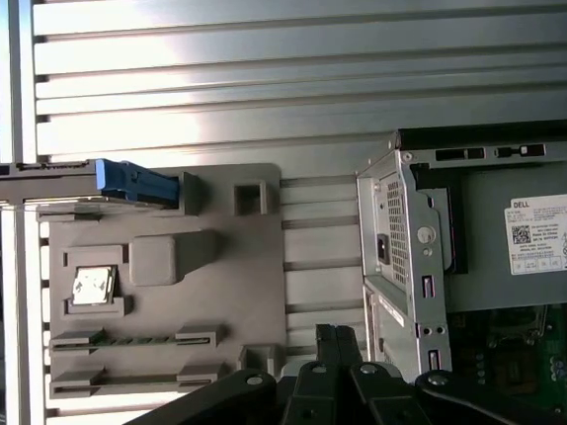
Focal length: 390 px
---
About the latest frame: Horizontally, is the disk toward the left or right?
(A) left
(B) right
A
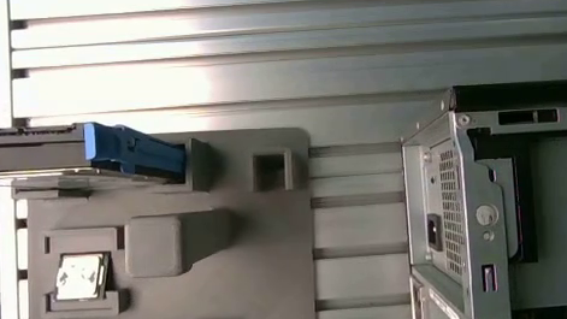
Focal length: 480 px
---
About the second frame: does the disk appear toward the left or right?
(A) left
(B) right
A
